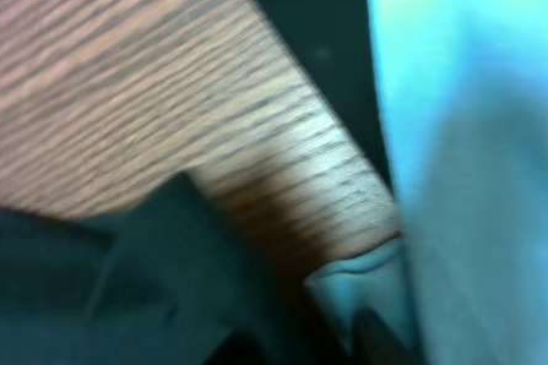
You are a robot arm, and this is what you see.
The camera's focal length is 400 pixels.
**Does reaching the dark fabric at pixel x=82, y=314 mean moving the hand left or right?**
Left

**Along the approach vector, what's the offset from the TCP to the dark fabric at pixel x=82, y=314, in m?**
Approx. 0.018 metres

